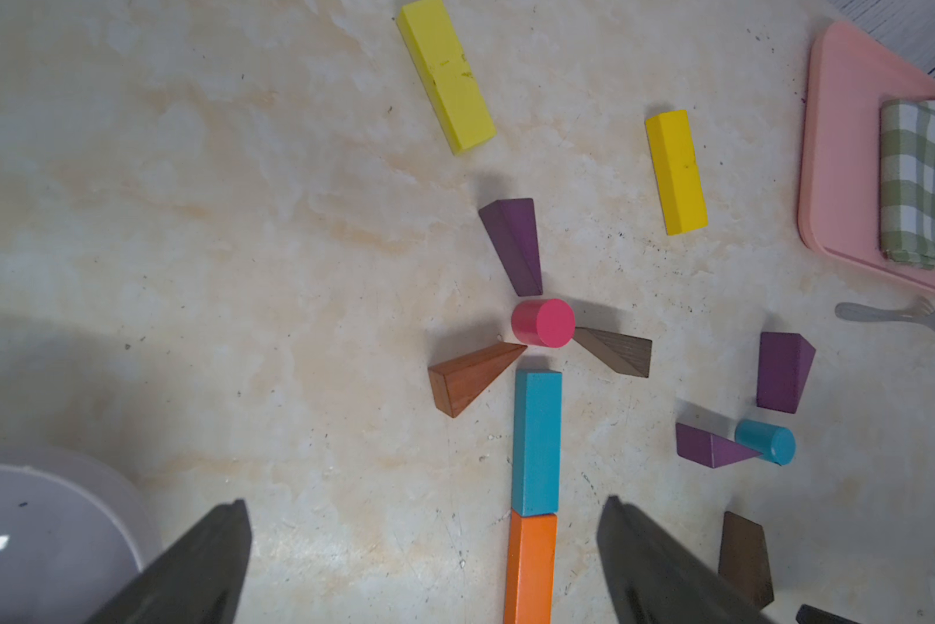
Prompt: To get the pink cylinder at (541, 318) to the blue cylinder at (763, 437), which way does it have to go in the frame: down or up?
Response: down

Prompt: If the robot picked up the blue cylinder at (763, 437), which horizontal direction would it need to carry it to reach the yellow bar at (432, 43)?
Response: left

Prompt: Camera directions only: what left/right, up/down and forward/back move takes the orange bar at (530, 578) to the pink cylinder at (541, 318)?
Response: right: 0.2 in, up: 6.4 in, back: 0.5 in

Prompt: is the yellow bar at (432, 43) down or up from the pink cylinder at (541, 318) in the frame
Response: up

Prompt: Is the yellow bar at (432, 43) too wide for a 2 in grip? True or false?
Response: false

